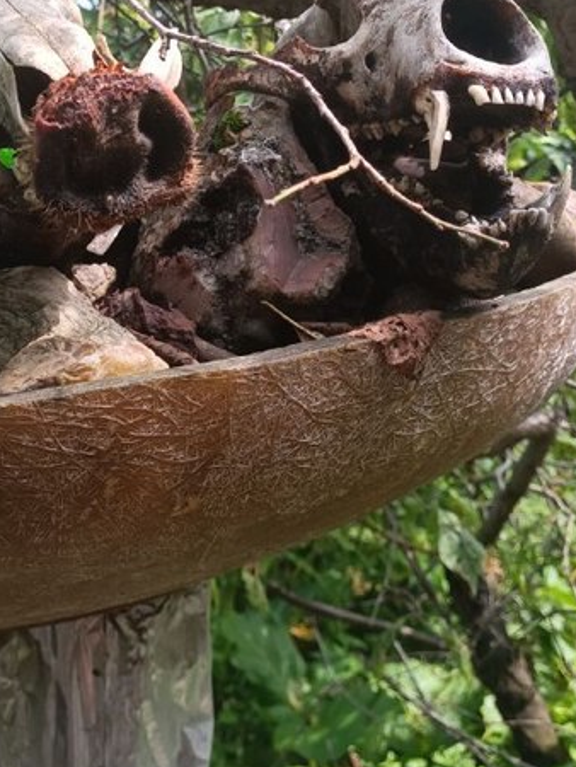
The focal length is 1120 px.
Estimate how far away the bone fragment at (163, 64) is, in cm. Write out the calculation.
Edge pixels: (176, 41), (155, 78)
Physical size ≈ 2.1 cm
Size in pixels = √((176 − 155)² + (78 − 41)²) = 43 px
Depth = focal length × physical size / size in pixels = 1120 × 2.1 / 43 = 54.7 cm
